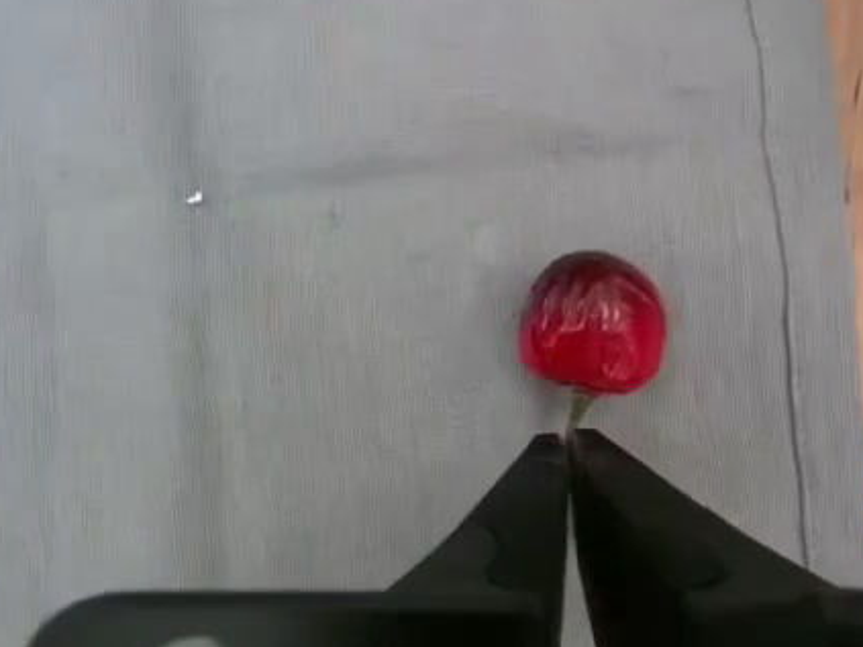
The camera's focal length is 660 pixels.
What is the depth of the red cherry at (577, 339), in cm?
10.9
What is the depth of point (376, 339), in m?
0.125
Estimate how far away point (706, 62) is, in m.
0.127
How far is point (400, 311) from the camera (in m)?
0.125
